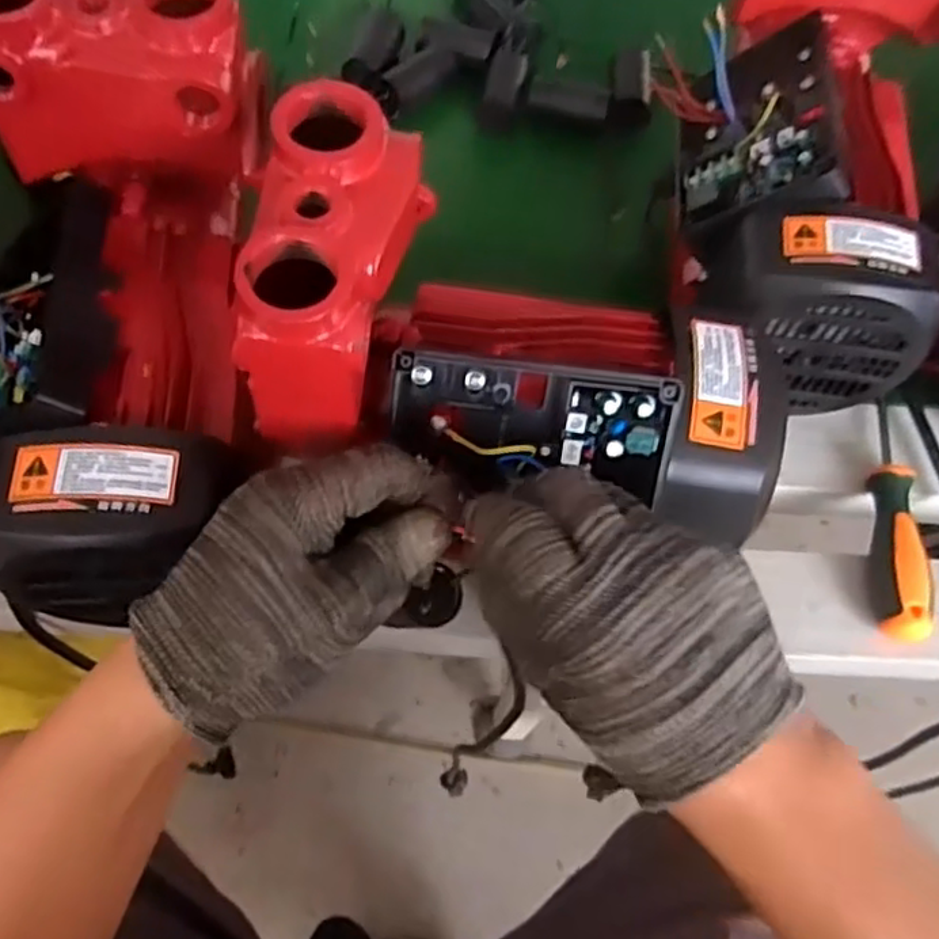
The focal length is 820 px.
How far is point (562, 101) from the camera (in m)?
0.578
